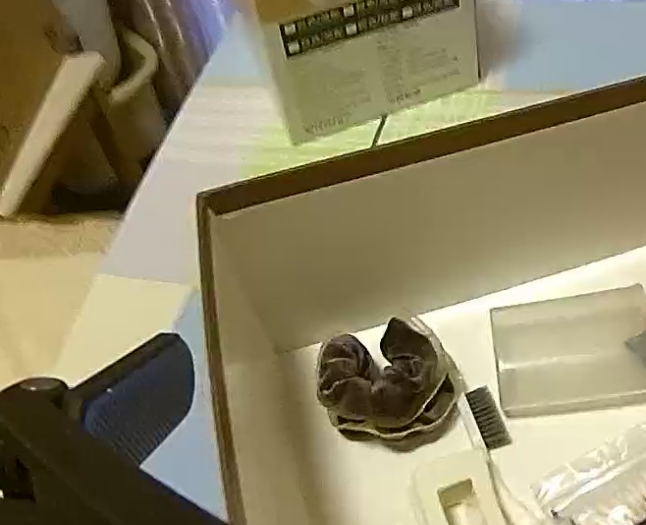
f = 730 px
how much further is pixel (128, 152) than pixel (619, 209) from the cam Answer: roughly 110.0 cm
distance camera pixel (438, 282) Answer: roughly 34.5 cm
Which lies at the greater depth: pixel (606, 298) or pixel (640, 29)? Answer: pixel (640, 29)
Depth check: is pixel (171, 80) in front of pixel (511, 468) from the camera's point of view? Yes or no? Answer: no
